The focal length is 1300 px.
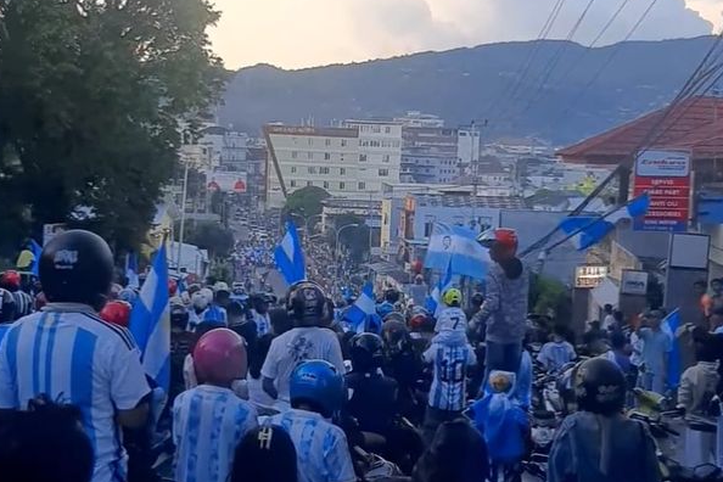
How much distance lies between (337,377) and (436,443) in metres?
0.87

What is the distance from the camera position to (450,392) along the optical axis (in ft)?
34.2

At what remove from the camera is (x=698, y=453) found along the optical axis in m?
10.5

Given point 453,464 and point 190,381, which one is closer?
point 453,464

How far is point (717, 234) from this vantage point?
82.8 ft

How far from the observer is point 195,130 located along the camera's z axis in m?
38.1

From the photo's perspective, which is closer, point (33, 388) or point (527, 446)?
point (33, 388)

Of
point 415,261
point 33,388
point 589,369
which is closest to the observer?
point 33,388

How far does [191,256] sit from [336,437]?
52976mm

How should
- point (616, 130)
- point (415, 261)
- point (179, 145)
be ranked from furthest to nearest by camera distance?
point (415, 261)
point (179, 145)
point (616, 130)

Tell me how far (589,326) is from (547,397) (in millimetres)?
4518

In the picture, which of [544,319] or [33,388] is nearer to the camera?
[33,388]

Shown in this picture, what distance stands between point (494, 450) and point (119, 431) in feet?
12.7

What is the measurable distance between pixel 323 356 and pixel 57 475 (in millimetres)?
4948

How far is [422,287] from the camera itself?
33671 mm

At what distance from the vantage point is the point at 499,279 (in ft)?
37.3

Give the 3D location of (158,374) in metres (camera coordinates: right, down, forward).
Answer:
(-1.20, 0.79, 7.70)

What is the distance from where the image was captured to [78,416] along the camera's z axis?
15.2ft

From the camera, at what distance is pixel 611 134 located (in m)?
29.4

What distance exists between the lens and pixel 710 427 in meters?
9.60

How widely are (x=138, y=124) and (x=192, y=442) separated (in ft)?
100

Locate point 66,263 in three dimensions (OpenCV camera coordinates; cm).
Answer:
(-112, 9, 492)

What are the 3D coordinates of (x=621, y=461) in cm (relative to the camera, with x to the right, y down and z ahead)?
(114, 97, 569)
